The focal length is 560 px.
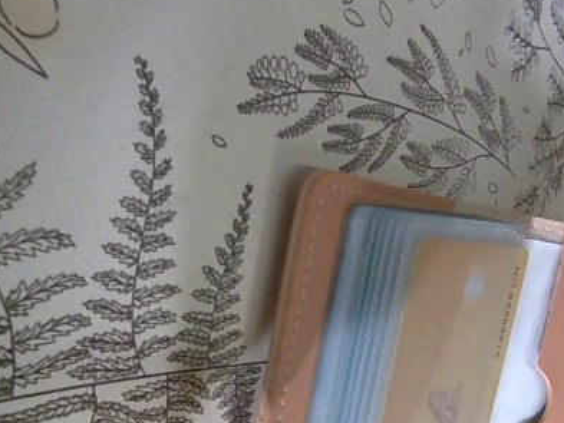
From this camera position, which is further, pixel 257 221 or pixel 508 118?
pixel 508 118

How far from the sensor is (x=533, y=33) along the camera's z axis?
0.17m

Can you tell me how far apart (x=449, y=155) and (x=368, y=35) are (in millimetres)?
45

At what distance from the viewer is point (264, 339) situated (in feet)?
0.35

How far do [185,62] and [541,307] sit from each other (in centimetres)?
10.0

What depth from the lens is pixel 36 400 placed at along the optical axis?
0.249 ft

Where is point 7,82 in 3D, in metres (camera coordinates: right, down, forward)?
(-0.033, -0.016, 0.068)

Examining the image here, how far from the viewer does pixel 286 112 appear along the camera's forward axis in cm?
10.2

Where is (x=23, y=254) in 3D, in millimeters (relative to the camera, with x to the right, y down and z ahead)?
(-34, 6, 72)

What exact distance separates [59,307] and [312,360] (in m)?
0.04

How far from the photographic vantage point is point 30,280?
7.3 cm

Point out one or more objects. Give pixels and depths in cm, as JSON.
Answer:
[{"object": "tan card", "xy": [464, 341], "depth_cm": 11.8}]

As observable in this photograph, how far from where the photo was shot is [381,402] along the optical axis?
107 mm

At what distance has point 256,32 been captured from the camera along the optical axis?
9.4 cm

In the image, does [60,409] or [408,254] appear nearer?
[60,409]

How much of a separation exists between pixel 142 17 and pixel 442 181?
9.0 centimetres

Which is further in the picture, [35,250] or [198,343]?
[198,343]

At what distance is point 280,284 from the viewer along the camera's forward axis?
10.7 centimetres
